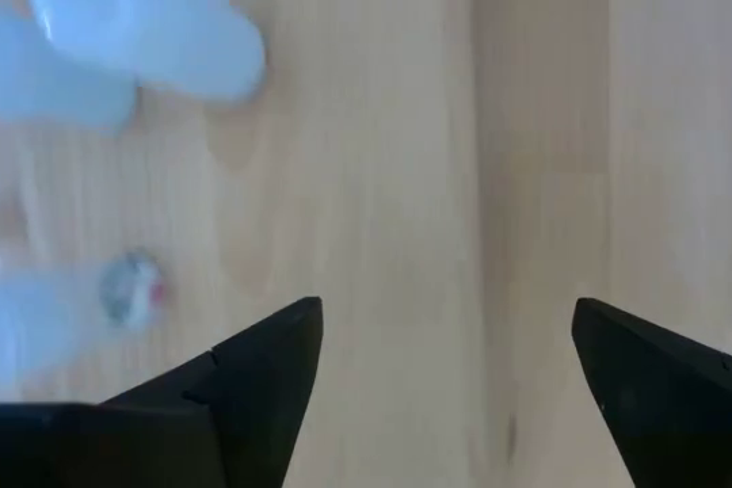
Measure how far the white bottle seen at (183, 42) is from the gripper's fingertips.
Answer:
About 108 millimeters.
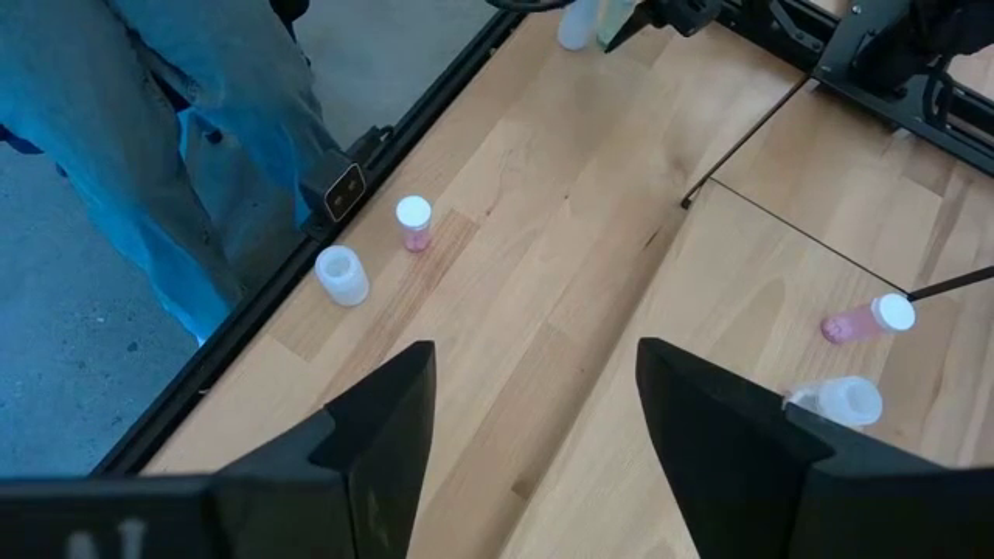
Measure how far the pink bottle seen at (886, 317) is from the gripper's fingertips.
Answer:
About 362 millimeters.
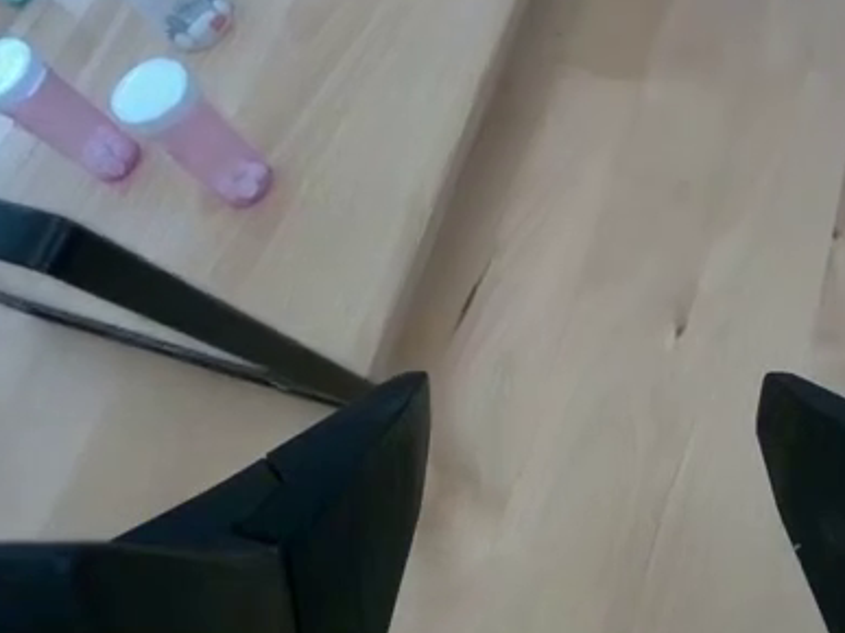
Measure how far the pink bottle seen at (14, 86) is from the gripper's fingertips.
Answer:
About 254 millimeters.
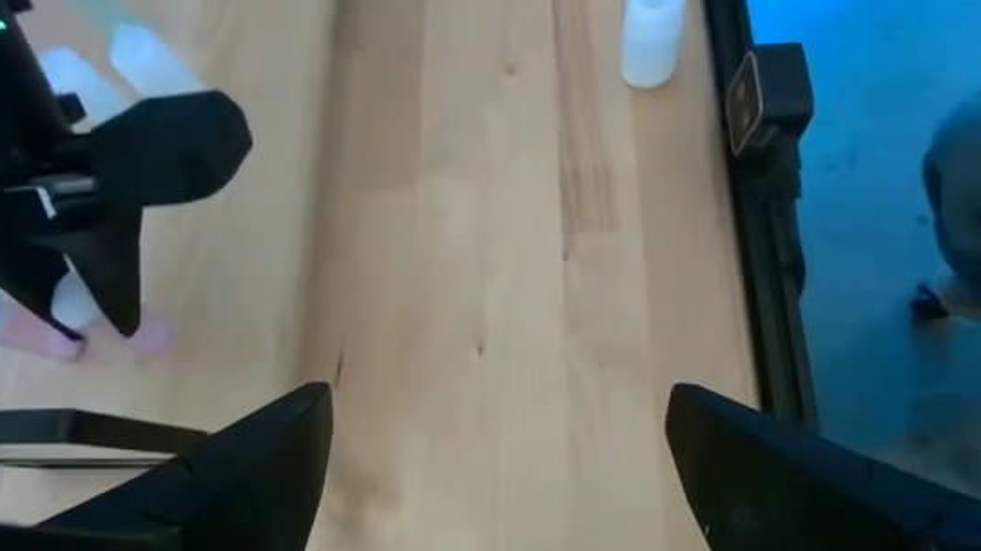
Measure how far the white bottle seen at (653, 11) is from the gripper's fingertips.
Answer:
About 304 millimeters.
